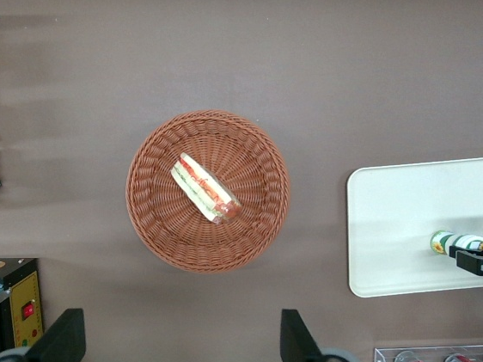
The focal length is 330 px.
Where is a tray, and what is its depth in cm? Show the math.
Position in the image: (396, 221)
Edges: (410, 164), (421, 291)
Apparent size = sqrt((421 - 410)**2 + (291 - 164)**2) = 127 px
True size ~ 25.2 cm
Depth = focal length * true size / apparent size = 330 * 25.2 / 127 = 65.5 cm
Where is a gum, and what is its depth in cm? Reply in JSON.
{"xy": [446, 242], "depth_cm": 60.9}
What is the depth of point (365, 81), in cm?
59.6
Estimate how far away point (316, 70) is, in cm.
59.3
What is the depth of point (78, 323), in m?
0.138
